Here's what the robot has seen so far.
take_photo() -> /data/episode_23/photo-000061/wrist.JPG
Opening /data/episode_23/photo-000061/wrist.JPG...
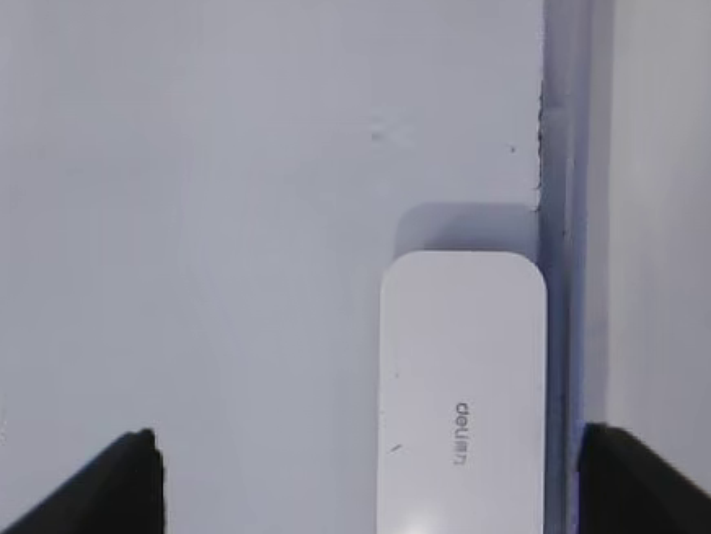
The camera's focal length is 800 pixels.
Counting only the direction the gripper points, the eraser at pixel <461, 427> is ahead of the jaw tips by 6 in.
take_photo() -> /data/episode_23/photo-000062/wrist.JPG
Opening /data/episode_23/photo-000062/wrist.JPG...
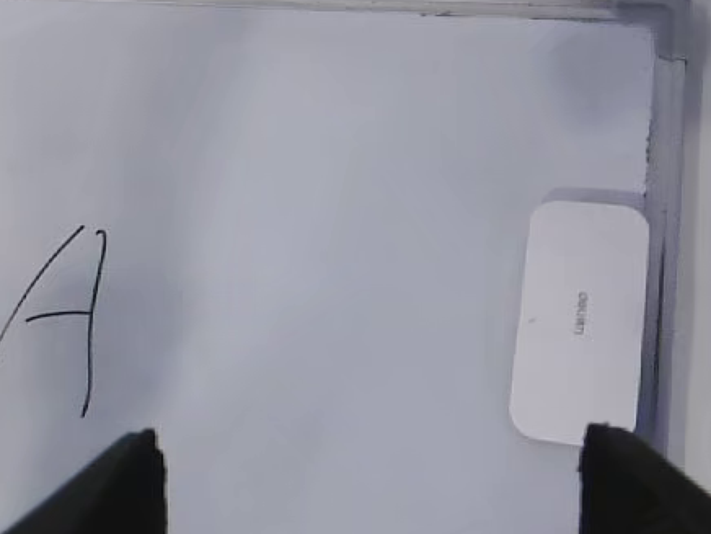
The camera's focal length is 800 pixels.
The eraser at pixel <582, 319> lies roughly 13 in from the fingertips.
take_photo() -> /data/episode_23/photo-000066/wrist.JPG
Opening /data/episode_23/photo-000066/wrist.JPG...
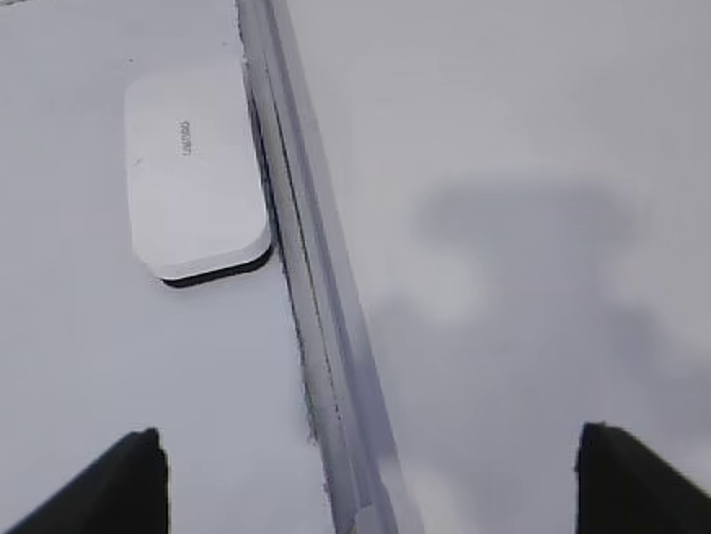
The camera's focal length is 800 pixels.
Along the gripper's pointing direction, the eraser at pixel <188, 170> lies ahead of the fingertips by 11 in.
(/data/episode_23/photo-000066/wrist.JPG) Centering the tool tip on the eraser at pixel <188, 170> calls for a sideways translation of 3 in left.
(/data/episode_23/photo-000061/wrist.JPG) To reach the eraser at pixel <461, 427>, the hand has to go right.
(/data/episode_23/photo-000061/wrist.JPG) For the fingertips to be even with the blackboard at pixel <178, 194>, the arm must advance 9 in.
